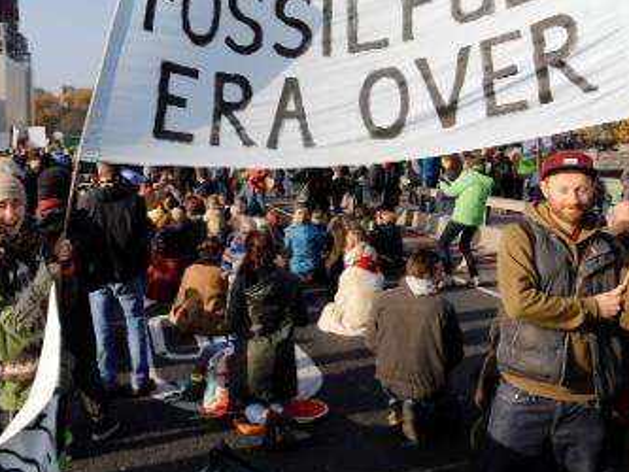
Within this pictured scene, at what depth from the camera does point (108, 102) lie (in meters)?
3.12

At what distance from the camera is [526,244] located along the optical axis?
10.6ft

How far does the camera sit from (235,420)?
210 inches

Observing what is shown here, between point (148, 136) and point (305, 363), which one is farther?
point (305, 363)

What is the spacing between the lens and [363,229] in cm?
1127

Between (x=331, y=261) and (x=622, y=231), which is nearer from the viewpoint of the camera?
(x=622, y=231)

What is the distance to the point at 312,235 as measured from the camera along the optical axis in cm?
944

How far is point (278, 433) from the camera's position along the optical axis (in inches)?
199

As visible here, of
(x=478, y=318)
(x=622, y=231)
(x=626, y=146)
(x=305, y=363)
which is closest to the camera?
(x=622, y=231)

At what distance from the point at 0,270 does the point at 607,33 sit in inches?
99.1

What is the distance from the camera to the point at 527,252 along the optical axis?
127 inches

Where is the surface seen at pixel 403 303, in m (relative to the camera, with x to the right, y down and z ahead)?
(0.54, 0.41, 5.29)

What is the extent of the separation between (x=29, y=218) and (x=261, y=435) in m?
2.47

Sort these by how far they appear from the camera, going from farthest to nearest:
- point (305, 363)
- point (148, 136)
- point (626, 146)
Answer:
point (626, 146), point (305, 363), point (148, 136)

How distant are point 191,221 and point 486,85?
631 cm

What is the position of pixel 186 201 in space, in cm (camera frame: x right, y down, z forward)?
(-190, -51, 1173)

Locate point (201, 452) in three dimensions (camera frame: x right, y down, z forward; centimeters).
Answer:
(-69, 129, 490)

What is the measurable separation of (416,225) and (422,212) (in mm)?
1624

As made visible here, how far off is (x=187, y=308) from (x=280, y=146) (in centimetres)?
314

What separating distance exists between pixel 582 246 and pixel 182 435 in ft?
9.49

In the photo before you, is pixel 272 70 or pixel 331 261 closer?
pixel 272 70

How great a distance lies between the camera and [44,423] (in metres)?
2.26

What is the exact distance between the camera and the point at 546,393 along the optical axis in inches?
129
